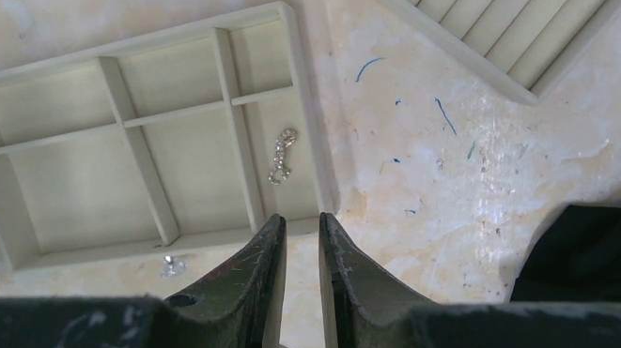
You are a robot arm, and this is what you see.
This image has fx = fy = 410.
Q1. The black cloth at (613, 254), left or right of the fingertips, and how much?
A1. right by 16.7 cm

Q2. If we only count the gripper's forward direction, how far is the black cloth from the fingertips?
A2. 2.3 cm

